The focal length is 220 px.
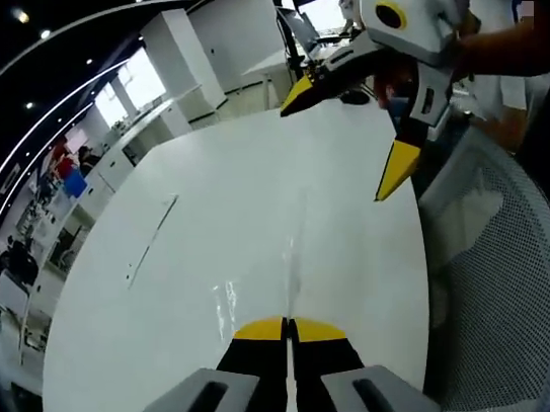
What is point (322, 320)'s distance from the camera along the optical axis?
0.786 ft

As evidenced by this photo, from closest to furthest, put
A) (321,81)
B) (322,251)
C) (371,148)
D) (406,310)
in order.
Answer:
(321,81)
(406,310)
(322,251)
(371,148)

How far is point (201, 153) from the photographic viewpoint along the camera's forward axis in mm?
713

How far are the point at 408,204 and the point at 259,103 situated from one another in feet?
11.58

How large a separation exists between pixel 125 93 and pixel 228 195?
6.20 metres

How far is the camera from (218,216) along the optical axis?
445mm

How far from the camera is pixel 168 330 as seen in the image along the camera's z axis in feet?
0.96

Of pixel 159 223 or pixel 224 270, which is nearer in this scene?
pixel 224 270

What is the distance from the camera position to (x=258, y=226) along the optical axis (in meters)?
0.39

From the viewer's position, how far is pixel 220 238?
0.40 meters

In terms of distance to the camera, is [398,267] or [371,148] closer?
[398,267]

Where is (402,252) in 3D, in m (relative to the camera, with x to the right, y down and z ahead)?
(0.180, 0.064, 0.260)

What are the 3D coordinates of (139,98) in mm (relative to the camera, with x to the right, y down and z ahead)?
(-3586, -2853, 4298)

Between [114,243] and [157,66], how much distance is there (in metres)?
4.76

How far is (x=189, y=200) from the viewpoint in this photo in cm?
52.7

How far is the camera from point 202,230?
43.1 centimetres

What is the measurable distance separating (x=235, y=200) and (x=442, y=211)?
0.39m

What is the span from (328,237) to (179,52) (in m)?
4.67

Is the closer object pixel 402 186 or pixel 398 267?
pixel 398 267

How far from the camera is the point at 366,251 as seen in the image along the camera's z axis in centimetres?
28.4

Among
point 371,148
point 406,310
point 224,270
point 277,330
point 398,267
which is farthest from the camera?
point 371,148

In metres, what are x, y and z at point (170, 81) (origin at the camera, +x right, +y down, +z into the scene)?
(-2.281, -2.714, 3.687)

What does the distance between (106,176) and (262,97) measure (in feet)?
9.51
